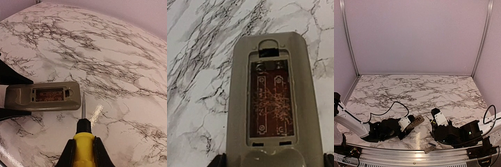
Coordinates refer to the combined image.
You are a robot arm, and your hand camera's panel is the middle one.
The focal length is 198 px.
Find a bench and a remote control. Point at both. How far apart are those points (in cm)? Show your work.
Bench: pixel (170, 64), depth ≈ 24.3 cm
Remote control: pixel (273, 52), depth ≈ 12.1 cm
Offset across the image ≈ 13.9 cm
Depth offset = 24.3 - 12.1 = 12.2 cm
Straight-line distance = √(offset across the image² + depth offset²) = √(13.9² + 12.2²) = 18.5 cm
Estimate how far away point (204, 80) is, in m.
0.209
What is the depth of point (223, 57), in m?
0.222
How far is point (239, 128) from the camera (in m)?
0.092
